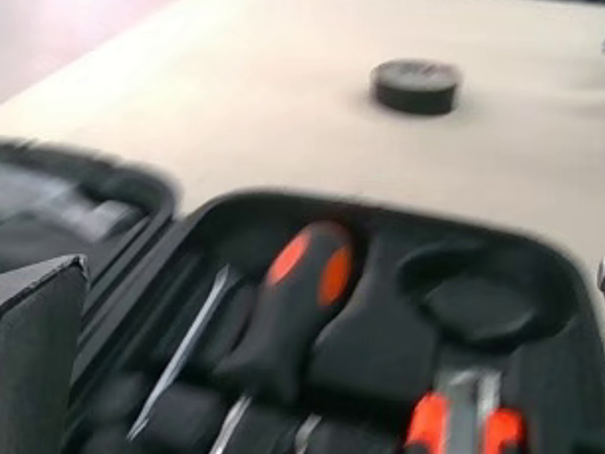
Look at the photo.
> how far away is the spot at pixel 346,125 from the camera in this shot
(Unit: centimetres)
45.0
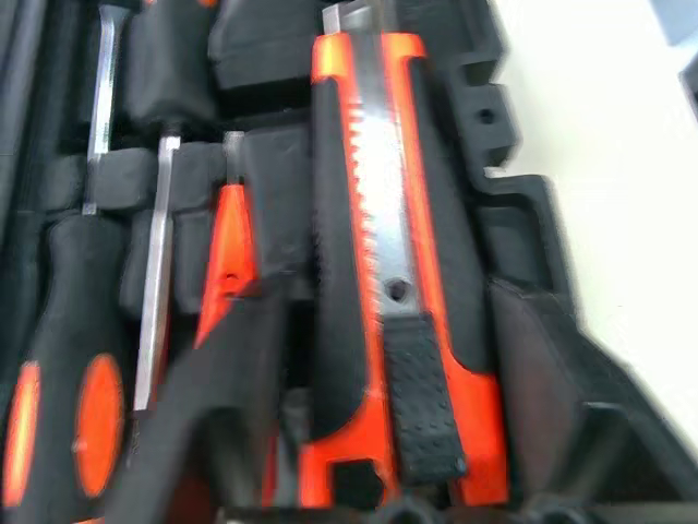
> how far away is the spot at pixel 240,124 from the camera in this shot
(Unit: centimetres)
14.0
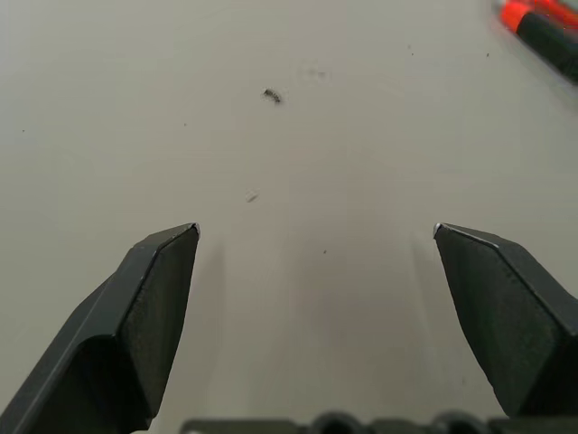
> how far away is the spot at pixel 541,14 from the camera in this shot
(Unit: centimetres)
19.8
